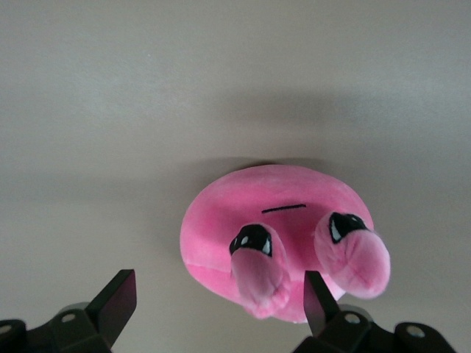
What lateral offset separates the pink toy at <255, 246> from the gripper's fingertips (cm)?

2.2 cm to the right.

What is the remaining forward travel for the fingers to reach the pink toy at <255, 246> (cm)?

Approximately 1.7 cm.

